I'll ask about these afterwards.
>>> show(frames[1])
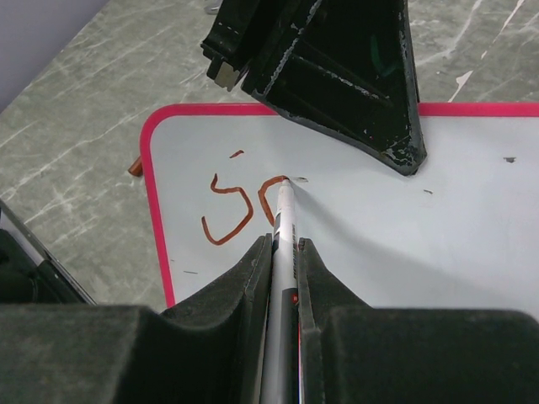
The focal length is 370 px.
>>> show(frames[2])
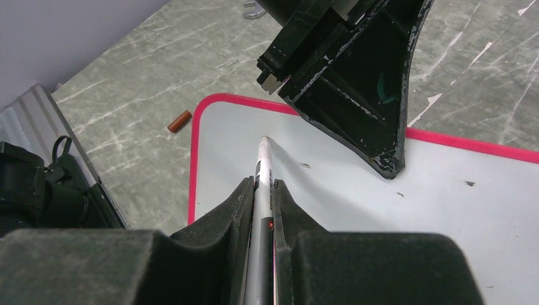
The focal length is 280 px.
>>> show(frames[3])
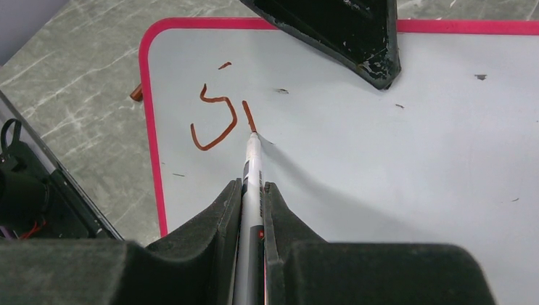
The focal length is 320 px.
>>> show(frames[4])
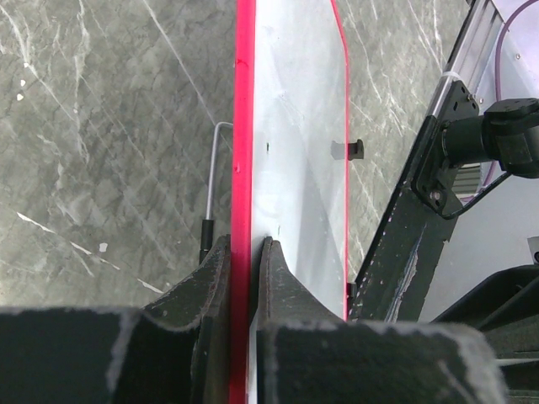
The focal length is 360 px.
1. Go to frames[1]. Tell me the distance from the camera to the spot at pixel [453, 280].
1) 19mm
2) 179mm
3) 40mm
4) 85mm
2) 179mm
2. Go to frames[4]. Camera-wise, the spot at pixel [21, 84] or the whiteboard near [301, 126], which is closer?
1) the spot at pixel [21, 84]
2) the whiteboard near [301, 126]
2) the whiteboard near [301, 126]
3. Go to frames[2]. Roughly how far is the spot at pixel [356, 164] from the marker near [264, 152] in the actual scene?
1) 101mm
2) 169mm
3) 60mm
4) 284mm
3) 60mm
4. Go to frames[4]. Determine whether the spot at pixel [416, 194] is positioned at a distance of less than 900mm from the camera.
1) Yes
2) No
1) Yes
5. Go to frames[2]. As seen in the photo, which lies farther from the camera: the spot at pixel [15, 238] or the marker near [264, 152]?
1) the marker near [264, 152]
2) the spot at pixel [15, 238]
1) the marker near [264, 152]
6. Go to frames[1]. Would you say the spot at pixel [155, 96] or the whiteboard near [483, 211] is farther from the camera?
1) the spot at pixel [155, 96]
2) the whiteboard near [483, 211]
1) the spot at pixel [155, 96]
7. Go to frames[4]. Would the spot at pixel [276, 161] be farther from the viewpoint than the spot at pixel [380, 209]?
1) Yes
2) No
2) No
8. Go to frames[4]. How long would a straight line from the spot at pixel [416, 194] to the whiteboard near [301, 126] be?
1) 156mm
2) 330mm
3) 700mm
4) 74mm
2) 330mm
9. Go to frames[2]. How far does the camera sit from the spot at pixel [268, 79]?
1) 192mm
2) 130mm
2) 130mm
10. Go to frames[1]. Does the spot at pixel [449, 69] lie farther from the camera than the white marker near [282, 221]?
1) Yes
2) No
1) Yes
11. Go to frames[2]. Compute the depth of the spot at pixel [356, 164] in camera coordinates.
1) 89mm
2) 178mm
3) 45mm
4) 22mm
2) 178mm
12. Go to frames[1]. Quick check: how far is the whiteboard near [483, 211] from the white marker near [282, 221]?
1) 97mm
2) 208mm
1) 97mm
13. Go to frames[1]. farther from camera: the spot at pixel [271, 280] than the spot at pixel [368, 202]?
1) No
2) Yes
1) No
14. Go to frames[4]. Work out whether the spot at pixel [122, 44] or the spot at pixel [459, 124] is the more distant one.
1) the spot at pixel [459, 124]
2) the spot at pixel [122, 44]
1) the spot at pixel [459, 124]
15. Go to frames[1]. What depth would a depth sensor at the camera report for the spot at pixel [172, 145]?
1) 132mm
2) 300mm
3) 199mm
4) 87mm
3) 199mm
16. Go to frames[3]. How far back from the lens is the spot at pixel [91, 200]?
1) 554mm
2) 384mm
2) 384mm
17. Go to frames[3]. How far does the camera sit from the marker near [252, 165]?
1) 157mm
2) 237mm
1) 157mm
